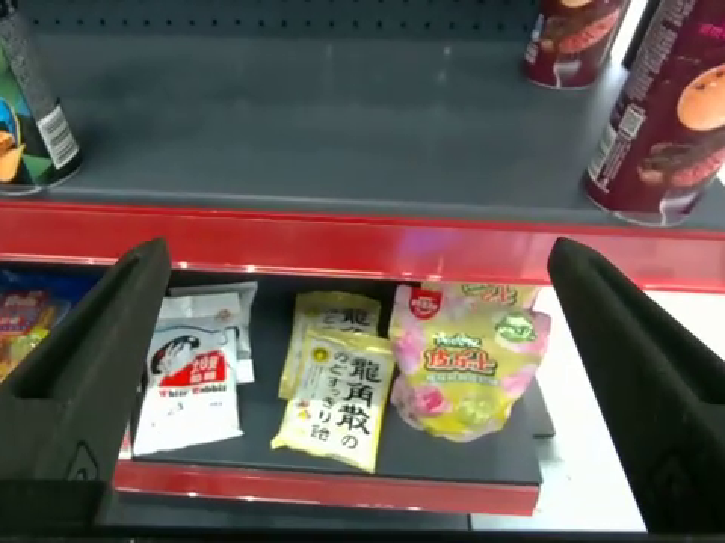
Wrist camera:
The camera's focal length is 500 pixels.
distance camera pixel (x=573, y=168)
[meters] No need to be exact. 0.35 meters
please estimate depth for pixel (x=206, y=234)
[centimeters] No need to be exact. 31 centimeters
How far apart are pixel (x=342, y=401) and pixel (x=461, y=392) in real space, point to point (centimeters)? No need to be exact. 16 centimeters
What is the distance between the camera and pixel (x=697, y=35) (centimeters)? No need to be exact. 25 centimeters
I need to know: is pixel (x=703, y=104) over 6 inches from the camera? Yes
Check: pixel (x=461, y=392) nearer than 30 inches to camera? Yes
